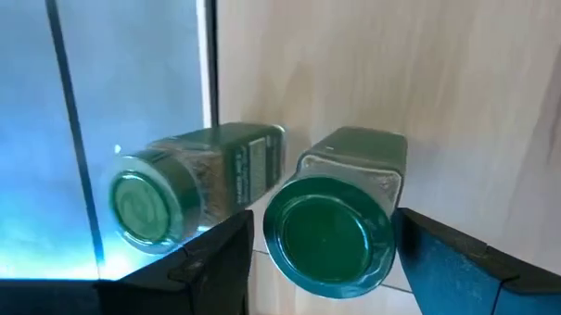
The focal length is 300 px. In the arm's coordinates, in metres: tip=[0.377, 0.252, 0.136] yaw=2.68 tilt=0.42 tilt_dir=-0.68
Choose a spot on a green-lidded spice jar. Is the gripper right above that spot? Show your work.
Green-lidded spice jar: pixel (334, 227)
Going straight down, the gripper lands at: (326, 221)
Offset right in the picture ≈ 0.007 m
Offset up in the picture ≈ 0.006 m
Picture right, in the arm's axes = (cos(yaw), sin(yaw)) = (cos(2.68), sin(2.68)) = (-0.895, 0.445)
Picture up, in the arm's axes = (-sin(yaw), cos(yaw)) = (-0.445, -0.895)
Move = offset right × picture right + offset up × picture up = 0.007 × (-0.895, 0.445) + 0.006 × (-0.445, -0.895) = (-0.009, -0.002) m
New position = tip + move = (0.377, 0.252) + (-0.009, -0.002) = (0.368, 0.250) m
Distance to move = √((-0.009)² + (-0.002)²) = 0.009 m
Lined up (within 0.02 m)? 0.009 < 0.02, so yes
